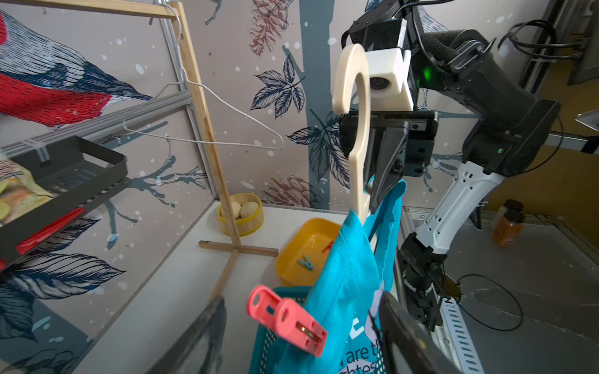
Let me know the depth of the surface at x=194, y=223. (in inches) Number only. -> 33.8
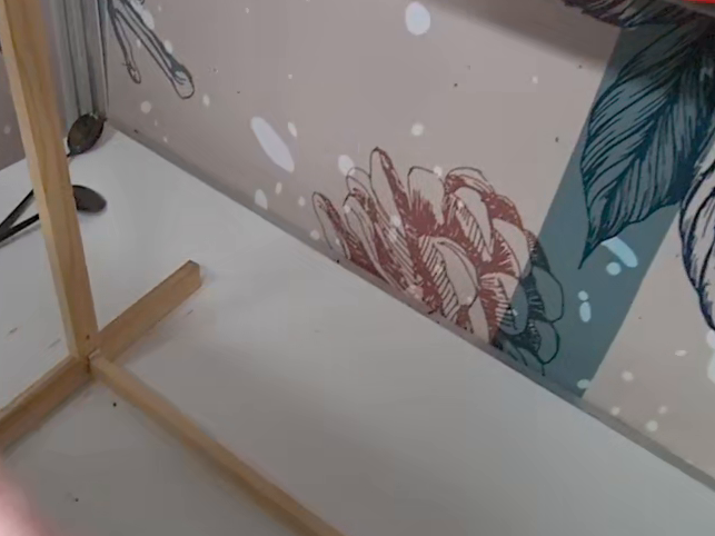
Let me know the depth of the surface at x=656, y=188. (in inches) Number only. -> 23.6
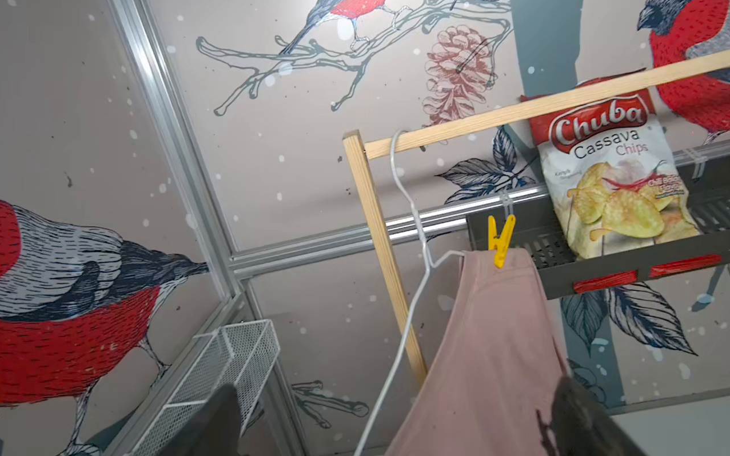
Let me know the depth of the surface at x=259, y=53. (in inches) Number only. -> 22.5
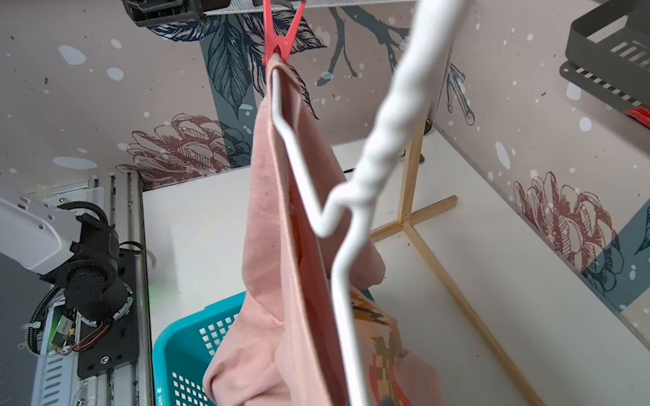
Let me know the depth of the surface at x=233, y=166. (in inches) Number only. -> 34.9
